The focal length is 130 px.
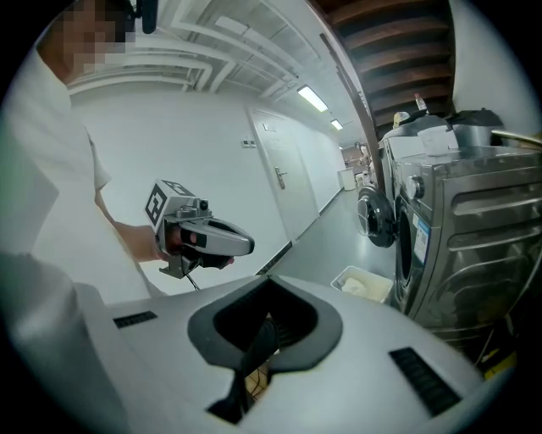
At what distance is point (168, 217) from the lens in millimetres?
153

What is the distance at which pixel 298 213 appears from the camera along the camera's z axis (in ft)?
6.74

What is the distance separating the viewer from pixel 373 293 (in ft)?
2.24

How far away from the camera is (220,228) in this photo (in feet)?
0.67

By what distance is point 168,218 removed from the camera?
0.15m

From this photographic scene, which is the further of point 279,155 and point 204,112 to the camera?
point 279,155

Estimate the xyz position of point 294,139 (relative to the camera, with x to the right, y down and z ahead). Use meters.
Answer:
(0.444, -1.480, 2.285)

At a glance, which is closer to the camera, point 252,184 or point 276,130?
point 252,184

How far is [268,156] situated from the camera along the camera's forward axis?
1.68 meters

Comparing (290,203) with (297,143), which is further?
(297,143)

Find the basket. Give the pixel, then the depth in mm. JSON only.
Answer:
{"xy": [364, 283], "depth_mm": 771}

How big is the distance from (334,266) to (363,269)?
0.28m

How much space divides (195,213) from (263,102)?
2480mm

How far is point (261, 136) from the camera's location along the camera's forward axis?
1632 mm

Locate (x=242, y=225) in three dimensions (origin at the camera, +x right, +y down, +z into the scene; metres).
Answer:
(-0.301, 0.120, 1.289)

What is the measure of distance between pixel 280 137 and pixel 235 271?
2095 mm

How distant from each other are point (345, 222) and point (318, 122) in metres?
3.77

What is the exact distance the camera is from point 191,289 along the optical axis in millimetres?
845

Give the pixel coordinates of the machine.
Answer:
(457, 237)
